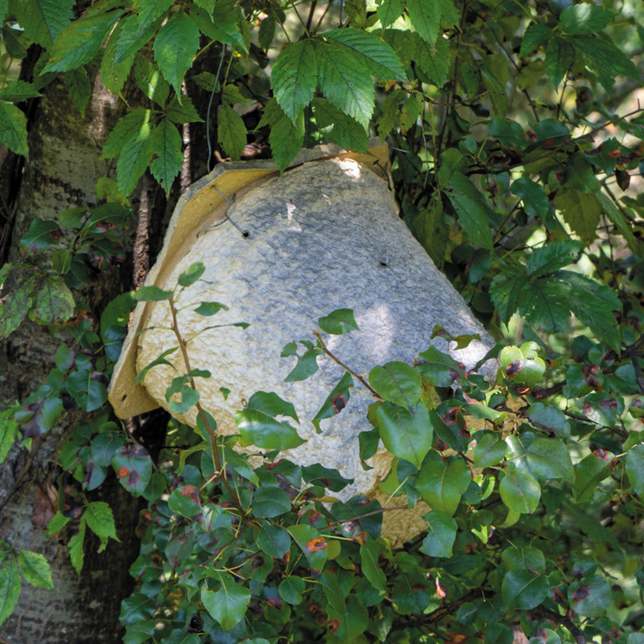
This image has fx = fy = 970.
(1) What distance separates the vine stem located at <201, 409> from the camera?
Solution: 80.4 centimeters.
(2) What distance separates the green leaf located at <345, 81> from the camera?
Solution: 88.9 centimeters.
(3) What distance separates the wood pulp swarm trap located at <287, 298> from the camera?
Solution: 98.3 centimeters.
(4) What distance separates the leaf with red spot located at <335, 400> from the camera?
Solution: 84.4 centimeters.
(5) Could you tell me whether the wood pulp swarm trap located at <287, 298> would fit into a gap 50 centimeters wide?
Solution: Yes.
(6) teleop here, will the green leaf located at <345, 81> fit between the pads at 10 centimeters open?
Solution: Yes.
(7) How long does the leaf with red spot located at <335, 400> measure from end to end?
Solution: 5.6 centimeters.
